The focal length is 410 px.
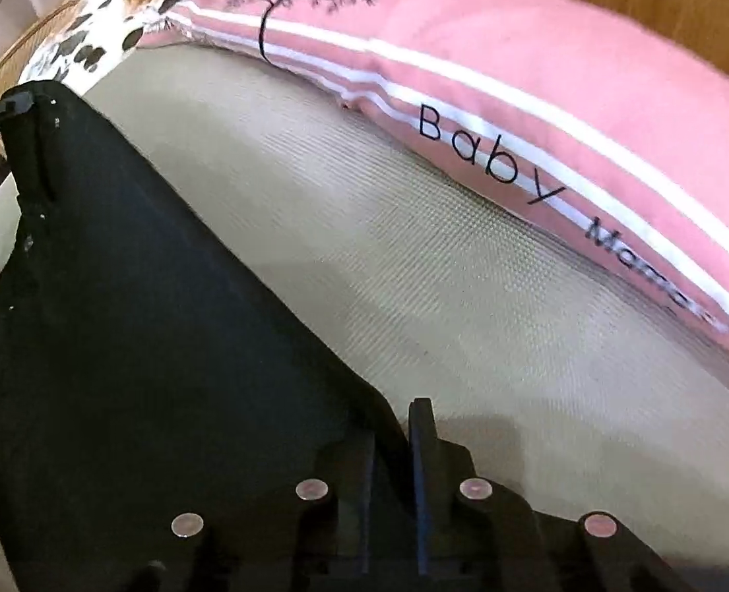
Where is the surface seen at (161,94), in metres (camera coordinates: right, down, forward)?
(-0.242, -0.235, 0.392)

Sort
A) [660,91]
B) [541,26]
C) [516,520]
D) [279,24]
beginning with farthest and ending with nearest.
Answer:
[279,24]
[541,26]
[660,91]
[516,520]

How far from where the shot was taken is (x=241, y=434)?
180 millimetres

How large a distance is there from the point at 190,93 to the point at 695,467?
52.4cm

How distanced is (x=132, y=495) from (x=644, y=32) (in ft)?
1.243

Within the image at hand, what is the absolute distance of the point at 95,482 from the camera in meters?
0.181

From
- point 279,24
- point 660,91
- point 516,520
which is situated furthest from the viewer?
point 279,24

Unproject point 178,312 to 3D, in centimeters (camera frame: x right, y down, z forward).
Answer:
(-10.4, 0.9, 21.1)

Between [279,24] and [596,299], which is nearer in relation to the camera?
[596,299]

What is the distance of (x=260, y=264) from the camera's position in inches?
9.97

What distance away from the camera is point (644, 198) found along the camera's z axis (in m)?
0.147

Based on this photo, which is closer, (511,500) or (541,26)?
(511,500)

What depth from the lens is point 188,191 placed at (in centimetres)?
30.0

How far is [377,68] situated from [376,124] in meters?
0.064

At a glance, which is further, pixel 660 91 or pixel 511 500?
pixel 660 91

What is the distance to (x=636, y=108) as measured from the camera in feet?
0.472

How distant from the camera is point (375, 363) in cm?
21.2

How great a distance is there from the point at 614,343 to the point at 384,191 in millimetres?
167

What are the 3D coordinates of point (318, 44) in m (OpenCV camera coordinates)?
(-0.036, -0.182, 0.253)

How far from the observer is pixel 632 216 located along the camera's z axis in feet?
0.504

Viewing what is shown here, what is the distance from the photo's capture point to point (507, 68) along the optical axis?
175mm

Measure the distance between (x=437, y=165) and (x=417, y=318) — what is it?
3.92 inches

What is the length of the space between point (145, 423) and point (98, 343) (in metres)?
0.065
